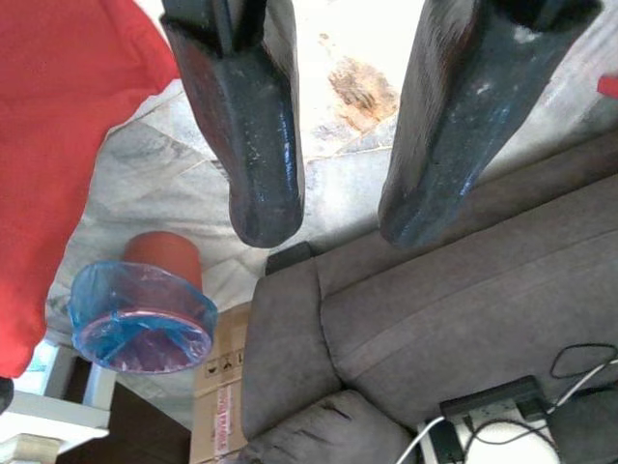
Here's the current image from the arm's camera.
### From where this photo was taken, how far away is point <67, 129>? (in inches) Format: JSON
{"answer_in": 17.0}

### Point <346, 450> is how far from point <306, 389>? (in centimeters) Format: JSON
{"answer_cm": 13.1}

